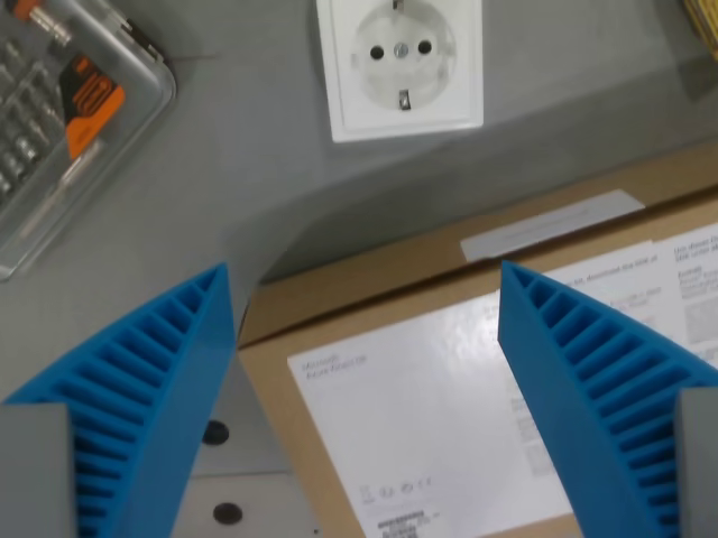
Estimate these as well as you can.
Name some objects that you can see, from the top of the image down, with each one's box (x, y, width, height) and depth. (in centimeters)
1. transparent plastic tool case: [0, 0, 175, 281], 28.5 cm
2. white power socket: [317, 0, 167, 142], 27.4 cm
3. brown cardboard box: [240, 146, 478, 392], 29.1 cm

